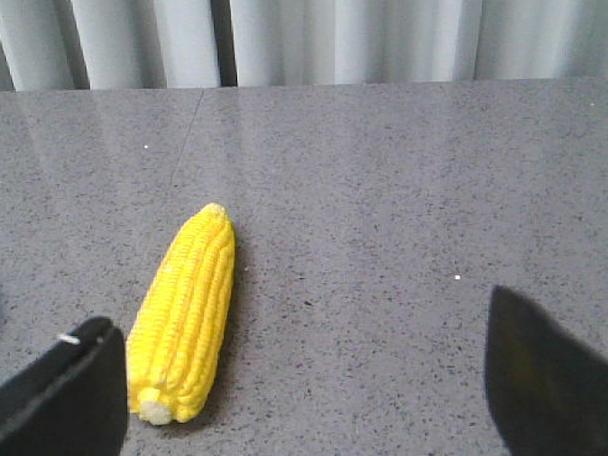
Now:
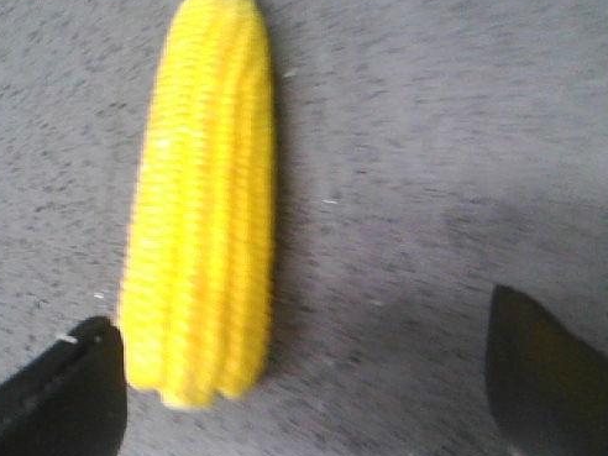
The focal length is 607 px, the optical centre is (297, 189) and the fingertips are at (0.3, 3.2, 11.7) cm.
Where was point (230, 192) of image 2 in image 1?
[204, 292]
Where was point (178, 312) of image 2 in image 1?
[164, 337]
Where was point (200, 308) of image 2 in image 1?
[178, 337]
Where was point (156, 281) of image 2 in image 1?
[151, 325]
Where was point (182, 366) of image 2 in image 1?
[161, 366]
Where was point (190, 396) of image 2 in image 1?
[163, 387]
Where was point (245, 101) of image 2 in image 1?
[219, 258]
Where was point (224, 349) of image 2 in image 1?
[189, 365]
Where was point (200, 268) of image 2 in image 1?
[181, 320]
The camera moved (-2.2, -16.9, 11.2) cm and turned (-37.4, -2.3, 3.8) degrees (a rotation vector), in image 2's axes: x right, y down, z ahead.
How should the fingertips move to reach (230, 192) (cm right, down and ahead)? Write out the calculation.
Match in image 1: (204, 292)
Lens distortion: small
With the camera's turn undone = (204, 292) rotated by (37.4, 2.3, -3.8) degrees = (214, -123)
Shift in y = -123 - 192 = -315 px
Pixels from centre = -123 - 189 = -312 px
Depth = (focal length * move down - pixels from centre * move ahead) / shift = (607 * (-16.9) - (-312) * 11.2) / (-315) = (-10258.3 - (-3494.4)) / (-315) = -6763.9 / (-315) = 21.5 cm
Right of the camera = (x - centre x) * depth / focal length = (230 - 297) * 21.5 / 607 = -2.4 cm
Down from the camera = (y - centre y) * depth / focal length = (192 - 189) * 21.5 / 607 = 0.1 cm
From the fingertips = (right, down, depth) - fingertips = (-2.4, 0.1, 21.5) - (0.3, 3.2, 11.7) = (-2.7, -3.1, 9.8) cm
Between the fingers? no
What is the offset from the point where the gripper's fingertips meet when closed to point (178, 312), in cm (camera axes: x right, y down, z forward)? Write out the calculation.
Match in image 1: (164, 337)
Lens distortion: small
With the camera's turn undone = (164, 337) rotated by (37.4, 2.3, -3.8) degrees = (180, -68)
Shift in y = -68 - 312 = -380 px
Pixels from centre = -68 - 189 = -257 px
Depth = (focal length * move down - pixels from centre * move ahead) / shift = (607 * (-16.9) - (-257) * 11.2) / (-380) = (-10258.3 - (-2878.4)) / (-380) = -7379.9 / (-380) = 19.4 cm
Right of the camera = (x - centre x) * depth / focal length = (178 - 297) * 19.4 / 607 = -3.8 cm
Down from the camera = (y - centre y) * depth / focal length = (312 - 189) * 19.4 / 607 = 3.9 cm
From the fingertips = (right, down, depth) - fingertips = (-3.8, 3.9, 19.4) - (0.3, 3.2, 11.7) = (-4.1, 0.7, 7.7) cm
Between the fingers? no
